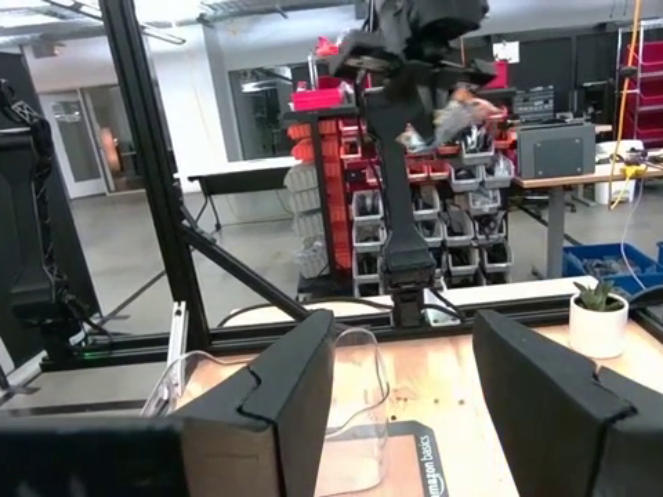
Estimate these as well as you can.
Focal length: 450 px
Input: Please estimate how far the plant located at (598, 325) lies from the spot at (272, 160).
a: 8.82m
b: 4.24m
Output: b
Input: What distance is the plant located at (598, 325) from the camera at?
a: 2.42m
b: 0.60m
c: 1.20m
d: 0.30m
Output: b
Input: Say which is nearer to the lens: the spot at (355, 457) or the spot at (129, 316).
a: the spot at (355, 457)
b: the spot at (129, 316)
Output: a
Input: The spot at (524, 264) is how far from the camera?
a: 3.02m
b: 4.70m
Output: a
Input: I need to know which is nearer the camera, the spot at (272, 160) or the spot at (591, 446).
a: the spot at (591, 446)
b: the spot at (272, 160)
Output: a
Input: Which is at less depth: the spot at (185, 151) or the spot at (536, 213)?
a: the spot at (185, 151)
b: the spot at (536, 213)
Output: b
